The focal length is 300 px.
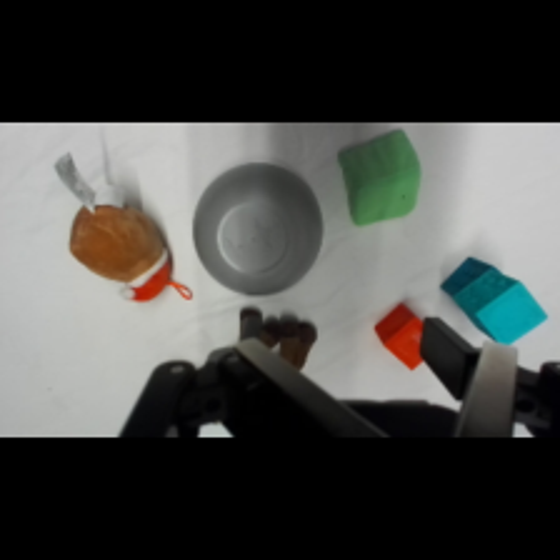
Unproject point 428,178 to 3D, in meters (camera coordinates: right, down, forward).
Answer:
(0.194, -0.138, 0.397)

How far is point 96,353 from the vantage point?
1.546ft

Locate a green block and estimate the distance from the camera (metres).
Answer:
(378, 178), 0.358 metres

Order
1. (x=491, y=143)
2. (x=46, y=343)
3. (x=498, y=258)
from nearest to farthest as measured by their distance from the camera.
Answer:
1. (x=491, y=143)
2. (x=498, y=258)
3. (x=46, y=343)

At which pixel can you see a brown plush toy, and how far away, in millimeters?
(278, 336), 437 millimeters

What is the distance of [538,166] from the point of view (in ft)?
1.28

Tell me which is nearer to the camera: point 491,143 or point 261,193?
point 261,193

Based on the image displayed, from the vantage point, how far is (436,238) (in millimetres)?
418

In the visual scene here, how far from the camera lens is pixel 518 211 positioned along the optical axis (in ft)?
1.33

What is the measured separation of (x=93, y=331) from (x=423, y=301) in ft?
1.63

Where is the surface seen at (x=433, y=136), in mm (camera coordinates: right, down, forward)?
(193, -188, 383)

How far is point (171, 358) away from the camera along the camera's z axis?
0.47 meters

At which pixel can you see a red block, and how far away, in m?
(403, 336), 0.402 m

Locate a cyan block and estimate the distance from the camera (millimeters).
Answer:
(493, 298), 356 millimeters

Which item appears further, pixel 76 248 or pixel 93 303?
pixel 93 303

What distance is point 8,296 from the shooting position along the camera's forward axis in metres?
0.45

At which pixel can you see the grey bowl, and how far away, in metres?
(258, 228), 0.352 metres

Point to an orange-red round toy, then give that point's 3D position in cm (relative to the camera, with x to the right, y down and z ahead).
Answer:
[116,241], at (-18.6, -4.8, 34.2)

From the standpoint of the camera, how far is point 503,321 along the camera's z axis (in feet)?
1.18

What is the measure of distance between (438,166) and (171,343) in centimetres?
45.3

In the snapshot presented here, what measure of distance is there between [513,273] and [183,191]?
0.47 m

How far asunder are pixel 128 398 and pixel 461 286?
20.79 inches

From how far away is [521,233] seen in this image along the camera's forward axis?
16.33 inches
